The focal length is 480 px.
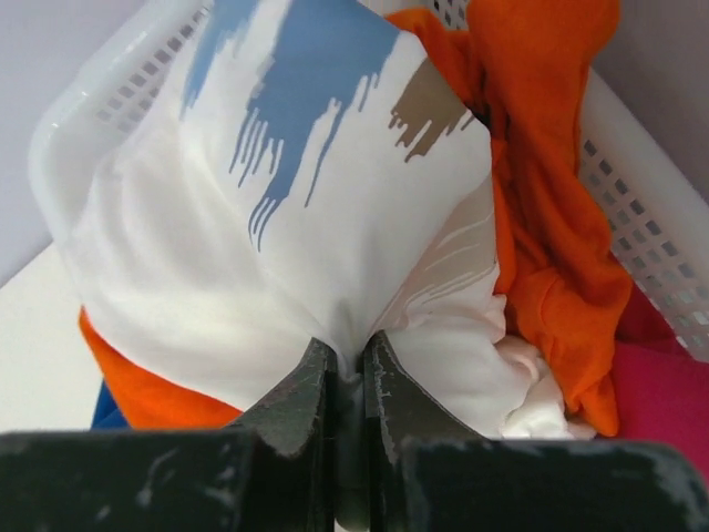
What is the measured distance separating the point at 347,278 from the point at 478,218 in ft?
0.16

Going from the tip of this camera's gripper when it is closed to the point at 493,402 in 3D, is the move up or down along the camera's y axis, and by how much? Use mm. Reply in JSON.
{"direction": "down", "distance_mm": 25}

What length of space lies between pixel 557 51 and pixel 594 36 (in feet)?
0.04

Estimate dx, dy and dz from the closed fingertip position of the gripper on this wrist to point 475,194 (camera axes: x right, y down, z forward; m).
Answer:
(0.039, -0.044, 0.004)

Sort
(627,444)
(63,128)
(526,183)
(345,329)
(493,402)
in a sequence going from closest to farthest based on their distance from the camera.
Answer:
(627,444)
(345,329)
(493,402)
(526,183)
(63,128)

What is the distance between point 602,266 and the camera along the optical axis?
0.18 meters

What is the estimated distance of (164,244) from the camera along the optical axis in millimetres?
173

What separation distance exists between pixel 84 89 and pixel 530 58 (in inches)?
9.83

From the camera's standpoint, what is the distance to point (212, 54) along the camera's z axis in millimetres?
171

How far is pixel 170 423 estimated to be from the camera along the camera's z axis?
18.6 centimetres

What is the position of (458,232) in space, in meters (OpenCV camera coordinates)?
(0.033, -0.011, 0.151)

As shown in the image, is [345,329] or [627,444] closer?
[627,444]

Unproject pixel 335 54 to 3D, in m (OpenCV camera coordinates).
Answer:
(-0.006, -0.066, 0.150)

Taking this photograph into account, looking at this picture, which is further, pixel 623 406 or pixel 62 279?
pixel 62 279

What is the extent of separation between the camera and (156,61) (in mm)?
280

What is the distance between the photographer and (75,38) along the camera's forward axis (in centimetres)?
28.1

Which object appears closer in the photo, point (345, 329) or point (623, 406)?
point (345, 329)

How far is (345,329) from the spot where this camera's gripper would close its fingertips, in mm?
15

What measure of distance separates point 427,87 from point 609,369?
136mm

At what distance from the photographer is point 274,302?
151 millimetres

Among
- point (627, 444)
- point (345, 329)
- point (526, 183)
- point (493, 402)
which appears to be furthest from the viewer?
point (526, 183)

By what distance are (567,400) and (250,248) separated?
0.445ft

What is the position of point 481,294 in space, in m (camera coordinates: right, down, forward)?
(0.042, 0.009, 0.156)

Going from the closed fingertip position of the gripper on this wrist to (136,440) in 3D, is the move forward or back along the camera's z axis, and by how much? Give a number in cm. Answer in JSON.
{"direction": "back", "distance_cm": 11.5}

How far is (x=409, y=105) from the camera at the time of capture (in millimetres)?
146

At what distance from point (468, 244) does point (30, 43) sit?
0.896 feet

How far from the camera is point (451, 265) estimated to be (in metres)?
0.15
